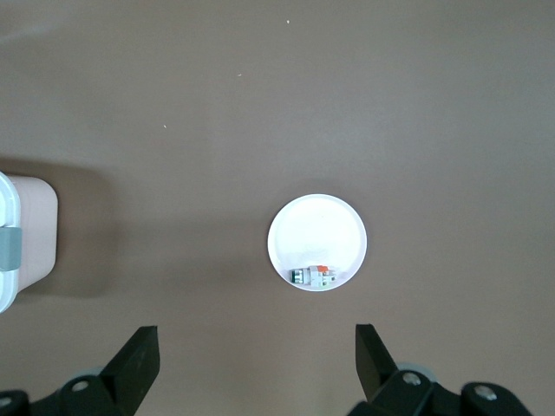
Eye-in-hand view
From the viewpoint of this photo, the tiny white-and-green component at (313, 276) is 61.4 cm away.
The pink plate at (317, 235) appears at a camera distance of 64.2 cm.
Measured from the camera, the spot at pixel (304, 158) is 62.9 cm away.
Seen from the camera, the spot at pixel (303, 42) lies at a depth of 60.7 cm.
